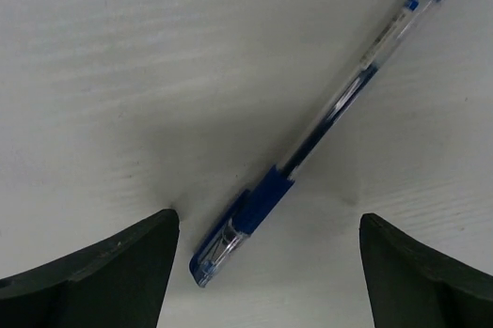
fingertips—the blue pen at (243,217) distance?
1.1 cm.
